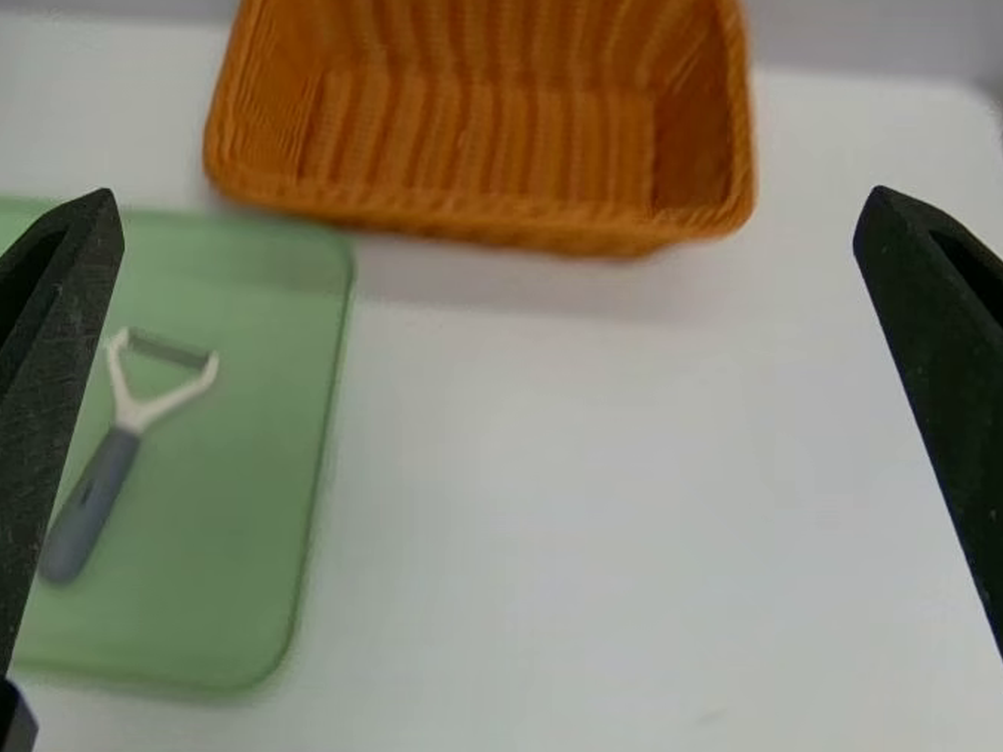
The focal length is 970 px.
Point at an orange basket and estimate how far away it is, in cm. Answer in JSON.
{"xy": [477, 97], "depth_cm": 63.0}
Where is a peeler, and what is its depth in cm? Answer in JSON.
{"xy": [74, 531], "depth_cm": 48.2}
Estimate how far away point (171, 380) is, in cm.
54.3
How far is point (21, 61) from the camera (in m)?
0.67
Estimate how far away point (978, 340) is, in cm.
9.0
